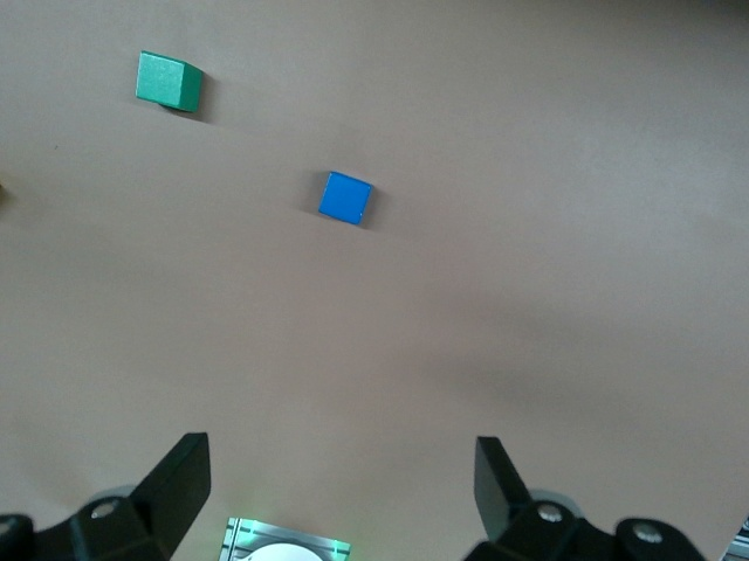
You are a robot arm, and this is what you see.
the blue cube aperture needed (metres) ... 0.05
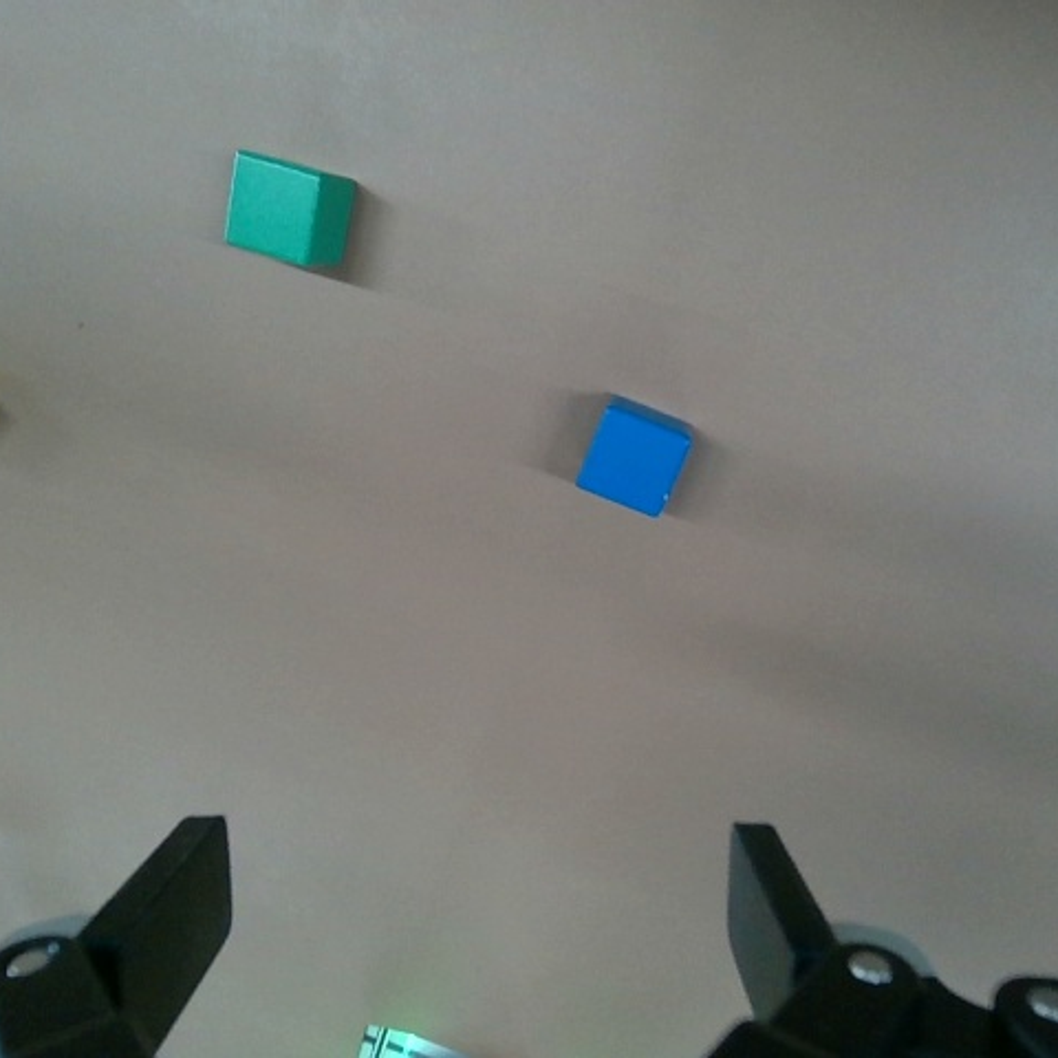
the green cube at <292, 210> aperture needed (metres) ... 0.07
